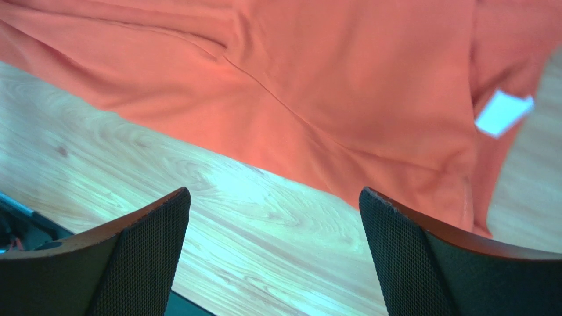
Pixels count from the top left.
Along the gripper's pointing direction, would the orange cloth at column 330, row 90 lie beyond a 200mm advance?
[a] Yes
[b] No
b
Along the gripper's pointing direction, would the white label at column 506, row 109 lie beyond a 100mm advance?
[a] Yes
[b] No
b
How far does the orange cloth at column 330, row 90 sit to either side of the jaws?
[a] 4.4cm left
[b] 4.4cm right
b
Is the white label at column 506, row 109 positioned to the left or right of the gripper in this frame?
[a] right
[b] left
a
